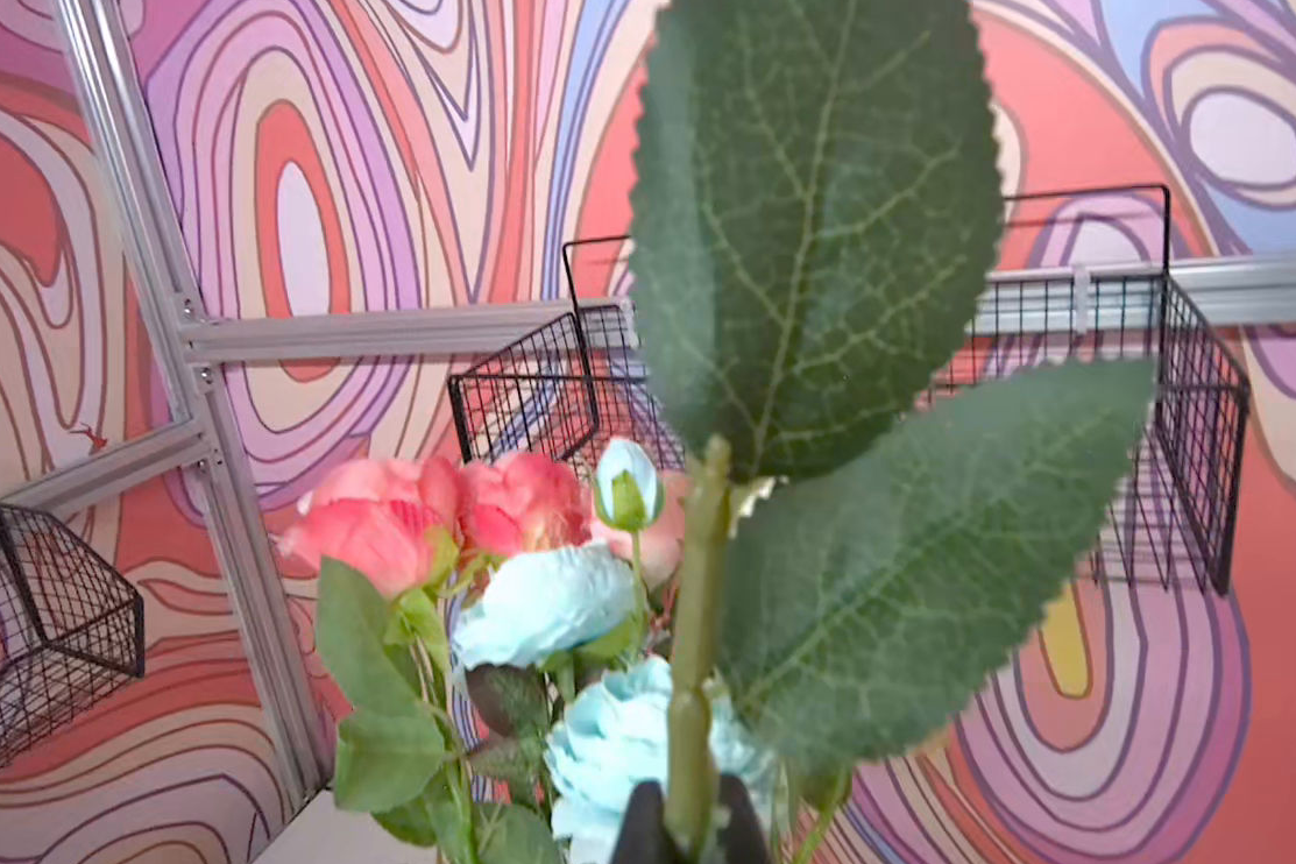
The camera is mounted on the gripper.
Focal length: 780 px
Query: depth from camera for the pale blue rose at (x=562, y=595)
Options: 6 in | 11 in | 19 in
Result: 11 in
